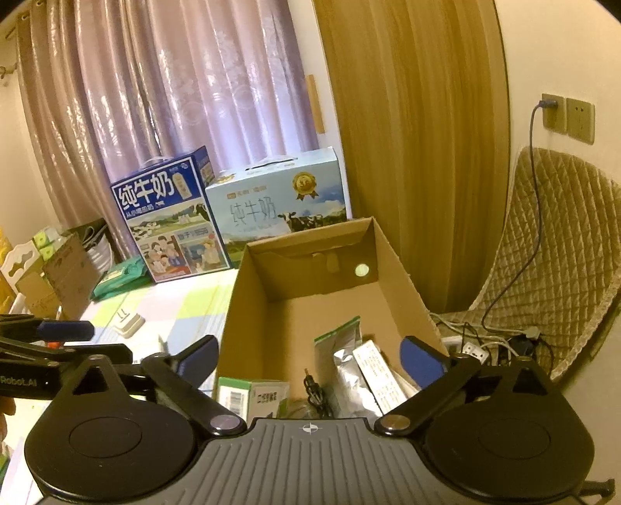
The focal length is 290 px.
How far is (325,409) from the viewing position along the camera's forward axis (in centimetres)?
30.2

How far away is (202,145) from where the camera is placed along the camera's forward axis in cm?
136.5

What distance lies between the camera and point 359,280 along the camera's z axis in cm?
51.6

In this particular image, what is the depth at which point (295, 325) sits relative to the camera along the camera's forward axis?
0.473 metres

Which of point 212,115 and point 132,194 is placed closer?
point 132,194

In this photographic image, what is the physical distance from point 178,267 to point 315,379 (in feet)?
1.469

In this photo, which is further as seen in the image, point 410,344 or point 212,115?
point 212,115

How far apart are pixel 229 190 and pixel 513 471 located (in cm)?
58.6

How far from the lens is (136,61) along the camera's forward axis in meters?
1.017

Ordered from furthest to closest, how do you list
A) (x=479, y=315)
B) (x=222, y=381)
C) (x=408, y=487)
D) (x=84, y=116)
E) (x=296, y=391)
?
(x=84, y=116) → (x=479, y=315) → (x=296, y=391) → (x=222, y=381) → (x=408, y=487)

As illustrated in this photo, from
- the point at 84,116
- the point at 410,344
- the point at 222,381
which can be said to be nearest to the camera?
the point at 410,344

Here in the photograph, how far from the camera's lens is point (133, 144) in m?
1.279

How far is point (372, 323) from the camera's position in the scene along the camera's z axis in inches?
17.57

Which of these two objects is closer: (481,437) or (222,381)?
(481,437)

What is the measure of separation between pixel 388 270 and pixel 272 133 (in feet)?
3.881

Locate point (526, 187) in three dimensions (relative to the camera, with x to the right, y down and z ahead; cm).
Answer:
(53.5, -20.1, 55.0)

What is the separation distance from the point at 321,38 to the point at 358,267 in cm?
50.8

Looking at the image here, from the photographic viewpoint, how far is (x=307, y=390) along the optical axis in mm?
328

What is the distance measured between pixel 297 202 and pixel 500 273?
611 mm

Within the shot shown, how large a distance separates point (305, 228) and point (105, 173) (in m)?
1.467

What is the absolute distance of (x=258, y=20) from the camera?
1001 millimetres

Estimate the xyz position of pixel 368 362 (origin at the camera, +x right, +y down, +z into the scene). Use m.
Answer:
(0.065, 0.102, 0.304)

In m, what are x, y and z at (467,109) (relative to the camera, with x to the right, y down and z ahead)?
(0.406, -0.409, 0.587)
